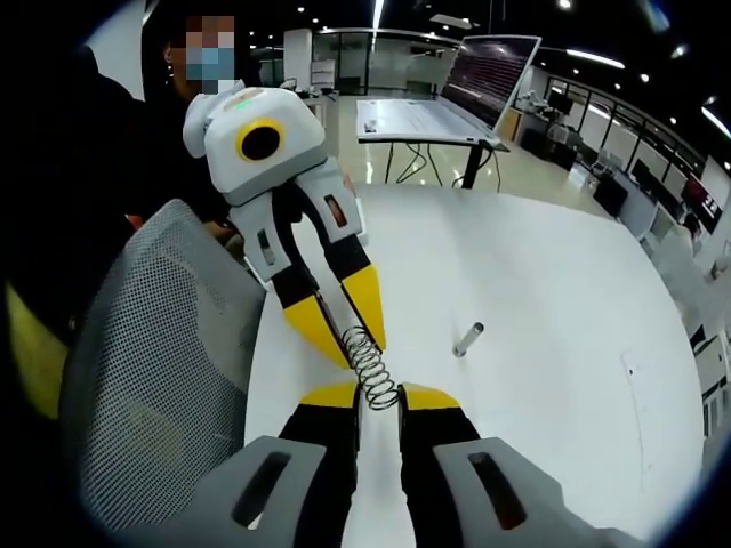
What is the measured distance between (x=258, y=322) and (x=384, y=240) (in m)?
0.22

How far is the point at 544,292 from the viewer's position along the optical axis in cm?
32.0

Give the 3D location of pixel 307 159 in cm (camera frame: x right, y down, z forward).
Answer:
(-4.4, -7.7, 13.9)

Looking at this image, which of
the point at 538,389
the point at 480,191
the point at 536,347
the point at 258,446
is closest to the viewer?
the point at 258,446

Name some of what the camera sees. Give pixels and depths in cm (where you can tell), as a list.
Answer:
- pin (466, 339): 23.2 cm
- spring (370, 365)

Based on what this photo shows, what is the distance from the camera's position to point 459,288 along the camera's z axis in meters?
0.32

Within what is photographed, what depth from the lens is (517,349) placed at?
25.8 centimetres

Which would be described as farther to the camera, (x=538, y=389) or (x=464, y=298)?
(x=464, y=298)

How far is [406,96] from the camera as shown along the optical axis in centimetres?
422.5

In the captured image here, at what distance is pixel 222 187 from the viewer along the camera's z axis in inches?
4.76

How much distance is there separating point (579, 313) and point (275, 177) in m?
0.46

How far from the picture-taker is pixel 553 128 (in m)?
3.12

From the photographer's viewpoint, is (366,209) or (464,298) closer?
(464,298)

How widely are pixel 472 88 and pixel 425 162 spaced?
2354mm

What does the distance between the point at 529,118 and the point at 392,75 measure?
3120mm

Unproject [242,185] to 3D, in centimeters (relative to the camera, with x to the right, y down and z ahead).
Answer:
(-8.3, -5.8, 12.7)

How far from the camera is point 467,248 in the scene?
375 mm

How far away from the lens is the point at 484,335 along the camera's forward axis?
27.3 cm
